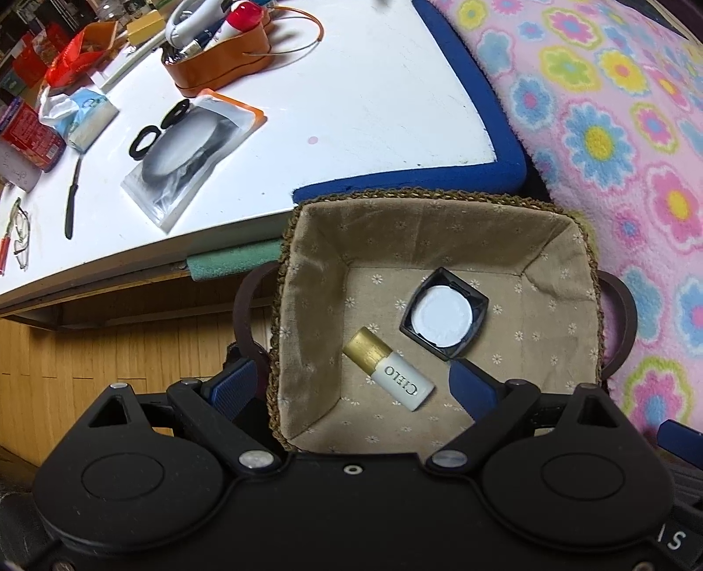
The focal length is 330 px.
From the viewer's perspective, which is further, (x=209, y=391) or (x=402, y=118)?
(x=402, y=118)

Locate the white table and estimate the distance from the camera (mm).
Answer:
(351,110), 299 mm

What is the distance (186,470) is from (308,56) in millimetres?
429

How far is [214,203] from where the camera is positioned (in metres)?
0.29

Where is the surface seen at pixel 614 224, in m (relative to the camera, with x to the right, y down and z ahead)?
(0.195, -0.047, 0.188)

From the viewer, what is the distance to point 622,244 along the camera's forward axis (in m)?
0.18

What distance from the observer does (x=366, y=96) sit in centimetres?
30.3

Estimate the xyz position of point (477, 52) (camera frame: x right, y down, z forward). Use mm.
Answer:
(143, -274, 291)

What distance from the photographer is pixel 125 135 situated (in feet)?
1.11

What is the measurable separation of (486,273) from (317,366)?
6.91 inches

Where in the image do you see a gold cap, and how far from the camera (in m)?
[367, 349], 0.272 m

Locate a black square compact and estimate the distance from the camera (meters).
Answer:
(443, 314), 0.282 meters

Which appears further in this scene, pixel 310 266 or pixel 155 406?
pixel 310 266

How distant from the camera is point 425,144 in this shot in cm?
27.9

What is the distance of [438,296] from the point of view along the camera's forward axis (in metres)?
0.29

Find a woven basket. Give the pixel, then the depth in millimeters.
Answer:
[417, 196], 227 millimeters

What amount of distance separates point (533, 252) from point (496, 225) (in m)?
0.06

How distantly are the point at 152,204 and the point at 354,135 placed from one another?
213 mm

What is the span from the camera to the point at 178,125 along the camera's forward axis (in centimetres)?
30.5

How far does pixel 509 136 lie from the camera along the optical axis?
0.869 ft

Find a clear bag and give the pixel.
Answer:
[189,154]

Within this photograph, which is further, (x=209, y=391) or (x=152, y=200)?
(x=152, y=200)
